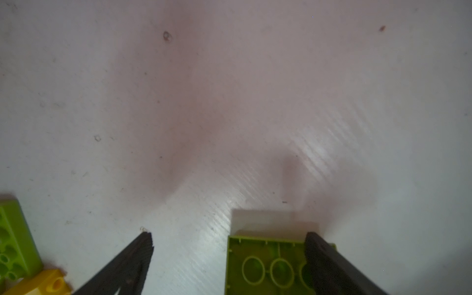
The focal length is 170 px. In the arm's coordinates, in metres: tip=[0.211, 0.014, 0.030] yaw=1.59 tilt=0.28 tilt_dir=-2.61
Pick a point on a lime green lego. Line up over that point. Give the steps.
Lime green lego: at (266, 263)
Spot straight below the gripper: (228, 217)
Gap right in the image ≈ 0.025 m
Gap up in the image ≈ -0.013 m
Image right, in the arm's axes = (cos(yaw), sin(yaw)) = (cos(1.59), sin(1.59)) = (-0.019, 1.000)
Image up, in the arm's axes = (-sin(yaw), cos(yaw)) = (-1.000, -0.019)
Move = gap right × image right + gap up × image up = 0.025 × (-0.019, 1.000) + (-0.013) × (-1.000, -0.019) = (0.013, 0.025) m
Goal = tip + move = (0.211, 0.014) + (0.013, 0.025) = (0.224, 0.039) m
Distance to move = √(0.013² + 0.025²) = 0.028 m
Lined up already (within 0.02 m)? 0.028 ≥ 0.02, so no
